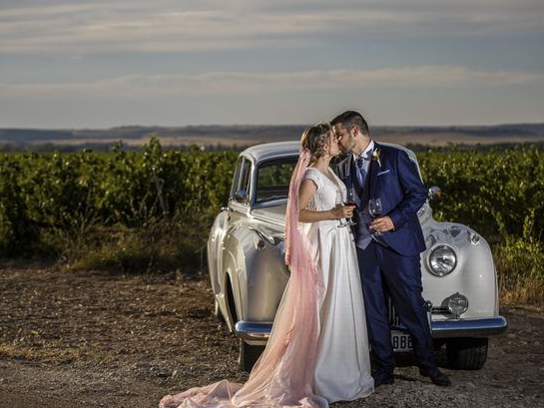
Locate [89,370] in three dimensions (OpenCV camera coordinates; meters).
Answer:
(-1.56, 1.43, 8.59)

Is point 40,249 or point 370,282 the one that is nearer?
point 370,282

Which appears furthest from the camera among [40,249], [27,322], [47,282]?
[40,249]

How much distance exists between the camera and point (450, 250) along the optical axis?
26.4 feet

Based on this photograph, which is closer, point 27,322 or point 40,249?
point 27,322

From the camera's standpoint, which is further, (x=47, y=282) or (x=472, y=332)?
(x=47, y=282)

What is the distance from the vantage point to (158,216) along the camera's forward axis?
18151mm

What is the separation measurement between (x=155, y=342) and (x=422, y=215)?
9.78 ft

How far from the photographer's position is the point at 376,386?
25.1ft

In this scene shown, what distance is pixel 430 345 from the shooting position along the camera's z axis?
7683 millimetres

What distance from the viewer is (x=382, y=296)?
25.2 ft

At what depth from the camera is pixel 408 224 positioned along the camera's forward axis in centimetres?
769

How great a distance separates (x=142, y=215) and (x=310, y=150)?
37.7 feet

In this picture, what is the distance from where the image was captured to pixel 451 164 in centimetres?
1760

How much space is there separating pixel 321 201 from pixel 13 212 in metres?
11.4

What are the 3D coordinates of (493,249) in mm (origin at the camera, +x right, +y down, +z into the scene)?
(3148, 652, 14253)

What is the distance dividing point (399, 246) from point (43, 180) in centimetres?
1242

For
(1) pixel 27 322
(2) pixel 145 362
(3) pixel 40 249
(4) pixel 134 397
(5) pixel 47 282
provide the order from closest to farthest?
(4) pixel 134 397, (2) pixel 145 362, (1) pixel 27 322, (5) pixel 47 282, (3) pixel 40 249

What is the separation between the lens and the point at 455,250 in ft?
26.5

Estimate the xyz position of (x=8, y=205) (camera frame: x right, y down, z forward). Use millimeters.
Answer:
(-4693, 36, 17917)

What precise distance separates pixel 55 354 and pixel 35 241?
874 centimetres

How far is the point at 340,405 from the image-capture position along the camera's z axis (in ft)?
23.6

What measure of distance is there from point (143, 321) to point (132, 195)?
8.09m
